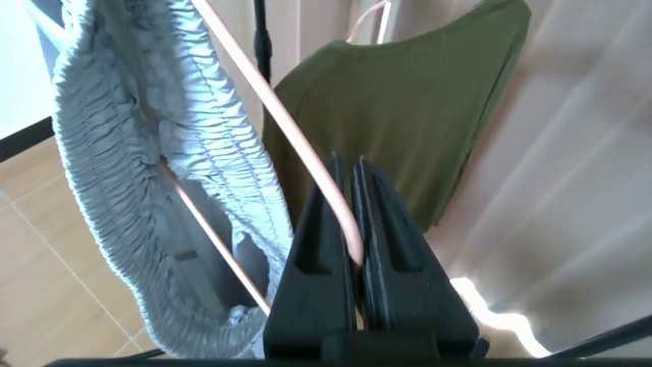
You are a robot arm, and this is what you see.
The spot at pixel <40, 335> lies at roughly 105 centimetres from the camera.
In this image, the depth of the spot at pixel <51, 244> is roughly 124 centimetres.
From the camera, the spot at pixel <43, 153> is more distant than the spot at pixel <542, 34> by 98 centimetres.
Along the camera's viewing axis, the spot at pixel <14, 203> is 134 centimetres out.
The camera's distance to the spot at pixel <589, 140> comes out to 57 centimetres.
The photo places the spot at pixel <512, 152> at a depth of 67 centimetres.
